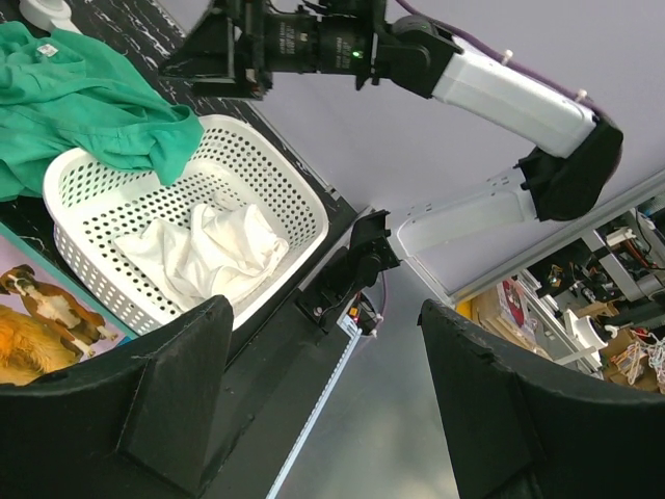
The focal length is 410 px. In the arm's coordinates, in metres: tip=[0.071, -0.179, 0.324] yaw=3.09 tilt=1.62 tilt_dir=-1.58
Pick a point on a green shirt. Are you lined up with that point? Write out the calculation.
Green shirt: pixel (73, 93)
Going straight down, the gripper lands at: (84, 483)
Error right in the image: about -0.173 m
Error up in the image: about 0.333 m
Image right, in the arm's axes = (cos(yaw), sin(yaw)) = (cos(3.09), sin(3.09)) = (-0.999, 0.052)
Image up, in the arm's axes = (-sin(yaw), cos(yaw)) = (-0.052, -0.999)
Move = error right * image right + error up * image up = -0.173 * (-0.999, 0.052) + 0.333 * (-0.052, -0.999) = (0.156, -0.342) m
Target = tip + move = (0.071, -0.179) + (0.156, -0.342) = (0.227, -0.521) m
Distance to move = sqrt(0.156^2 + (-0.342)^2) = 0.376 m
Lined up (within 0.02 m)? 0.376 >= 0.02, so no
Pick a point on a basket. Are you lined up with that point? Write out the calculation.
Basket: pixel (98, 203)
Going straight down, the gripper lands at: (84, 483)
Error right in the image: about -0.100 m (as if seen from straight overhead; perspective puts the point's pixel right of the landing spot)
Error up in the image: about 0.276 m
Image right, in the arm's axes = (cos(yaw), sin(yaw)) = (cos(3.09), sin(3.09)) = (-0.999, 0.052)
Image up, in the arm's axes = (-sin(yaw), cos(yaw)) = (-0.052, -0.999)
Move = error right * image right + error up * image up = -0.100 * (-0.999, 0.052) + 0.276 * (-0.052, -0.999) = (0.086, -0.281) m
Target = tip + move = (0.071, -0.179) + (0.086, -0.281) = (0.157, -0.460) m
Distance to move = sqrt(0.086^2 + (-0.281)^2) = 0.294 m
Lined up (within 0.02 m)? 0.294 >= 0.02, so no
